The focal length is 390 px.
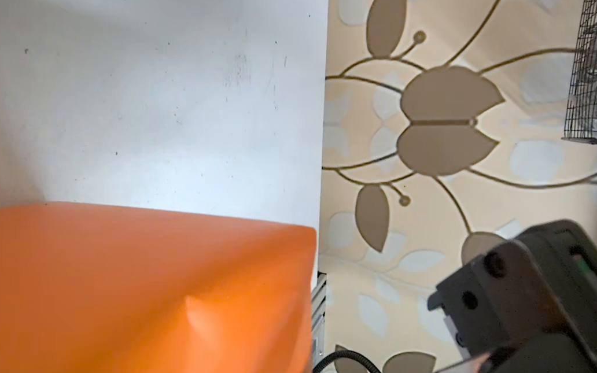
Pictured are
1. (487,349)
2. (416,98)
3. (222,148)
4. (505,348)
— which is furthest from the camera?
(416,98)

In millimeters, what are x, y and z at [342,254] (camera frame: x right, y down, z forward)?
(75, 120, 716)

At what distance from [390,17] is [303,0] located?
19.8 centimetres

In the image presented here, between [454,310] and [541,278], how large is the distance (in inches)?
1.58

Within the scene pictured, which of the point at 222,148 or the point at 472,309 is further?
the point at 222,148

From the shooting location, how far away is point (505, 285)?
0.136 meters

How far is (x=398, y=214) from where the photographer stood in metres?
0.677

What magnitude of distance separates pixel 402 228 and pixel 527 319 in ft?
1.822

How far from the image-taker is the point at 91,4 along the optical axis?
195 mm

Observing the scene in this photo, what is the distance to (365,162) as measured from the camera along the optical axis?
26.93 inches

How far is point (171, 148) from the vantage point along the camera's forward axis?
0.263 metres

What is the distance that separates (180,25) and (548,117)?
529mm

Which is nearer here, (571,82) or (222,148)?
(222,148)

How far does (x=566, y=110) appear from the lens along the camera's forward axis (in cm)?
59.0

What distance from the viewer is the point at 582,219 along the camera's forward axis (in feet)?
1.959

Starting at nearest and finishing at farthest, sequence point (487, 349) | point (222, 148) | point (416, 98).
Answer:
point (487, 349)
point (222, 148)
point (416, 98)

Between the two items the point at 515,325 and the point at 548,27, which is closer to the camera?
the point at 515,325

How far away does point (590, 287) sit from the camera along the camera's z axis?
0.417 ft

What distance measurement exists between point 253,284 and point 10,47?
0.479 ft

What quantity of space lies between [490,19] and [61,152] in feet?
1.972

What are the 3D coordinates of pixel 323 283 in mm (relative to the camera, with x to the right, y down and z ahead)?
(42, 169, 713)

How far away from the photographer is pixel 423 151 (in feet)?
2.140

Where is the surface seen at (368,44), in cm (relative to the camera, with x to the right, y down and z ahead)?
(10.3, -20.3, 66.1)
